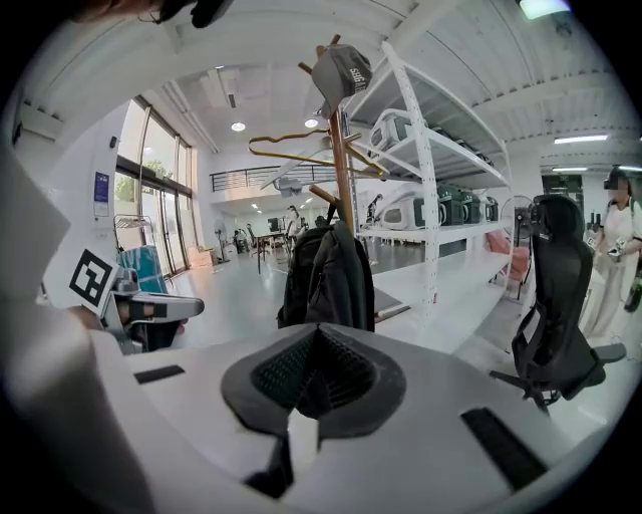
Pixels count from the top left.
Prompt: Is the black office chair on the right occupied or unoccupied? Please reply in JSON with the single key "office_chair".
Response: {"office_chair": "unoccupied"}

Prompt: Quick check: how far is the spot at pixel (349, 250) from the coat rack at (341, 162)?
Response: Roughly 24.6 centimetres.

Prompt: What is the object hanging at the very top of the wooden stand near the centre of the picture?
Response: A dark grey cap

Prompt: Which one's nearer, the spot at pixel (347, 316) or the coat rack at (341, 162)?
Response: The spot at pixel (347, 316).

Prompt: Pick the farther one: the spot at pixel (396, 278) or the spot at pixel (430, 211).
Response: The spot at pixel (396, 278).

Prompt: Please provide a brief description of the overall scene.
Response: The photo shows a bright, spacious indoor workspace with white walls, a high ceiling and tall windows along the left side. A wooden stand holding several items is near the centre, beside white metal shelving loaded with equipment. Furniture and people are visible around the room, and part of a gripper fills the foreground.

